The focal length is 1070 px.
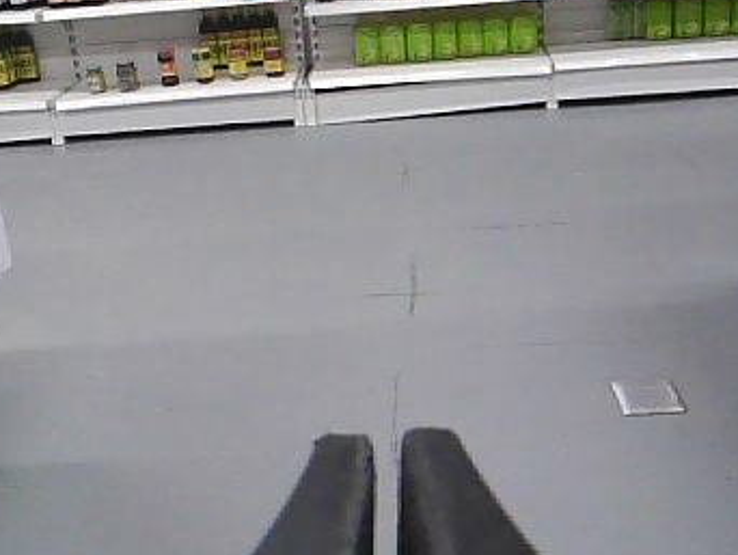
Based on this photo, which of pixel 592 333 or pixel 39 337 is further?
pixel 39 337

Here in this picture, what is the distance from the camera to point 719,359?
2.093 m

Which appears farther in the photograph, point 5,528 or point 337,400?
point 337,400

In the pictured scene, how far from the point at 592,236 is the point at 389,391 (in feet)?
2.953

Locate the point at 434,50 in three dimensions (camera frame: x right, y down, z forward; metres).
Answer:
(0.247, -0.858, 4.016)

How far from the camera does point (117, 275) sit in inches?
108.29

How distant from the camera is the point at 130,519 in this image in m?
1.767

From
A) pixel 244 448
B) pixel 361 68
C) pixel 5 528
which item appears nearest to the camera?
pixel 5 528

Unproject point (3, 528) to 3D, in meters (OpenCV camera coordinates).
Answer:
(-0.598, 0.409, 1.776)

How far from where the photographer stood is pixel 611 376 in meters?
2.069

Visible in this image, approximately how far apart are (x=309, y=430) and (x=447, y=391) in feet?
0.933

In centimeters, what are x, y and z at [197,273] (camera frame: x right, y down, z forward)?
(-43.8, -1.1, 272.1)

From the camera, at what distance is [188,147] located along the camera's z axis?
381.4 cm

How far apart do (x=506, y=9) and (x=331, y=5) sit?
26.32 inches

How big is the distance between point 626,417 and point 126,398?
0.971m

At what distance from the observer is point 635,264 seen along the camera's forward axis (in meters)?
2.556

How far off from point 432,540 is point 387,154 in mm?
3487

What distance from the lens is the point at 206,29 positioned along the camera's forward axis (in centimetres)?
410.5

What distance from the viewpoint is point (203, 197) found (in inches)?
129.37

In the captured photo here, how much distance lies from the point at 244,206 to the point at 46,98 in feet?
4.214

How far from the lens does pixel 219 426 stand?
201.9 centimetres

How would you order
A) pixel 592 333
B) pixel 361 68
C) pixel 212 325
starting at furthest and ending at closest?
pixel 361 68
pixel 212 325
pixel 592 333
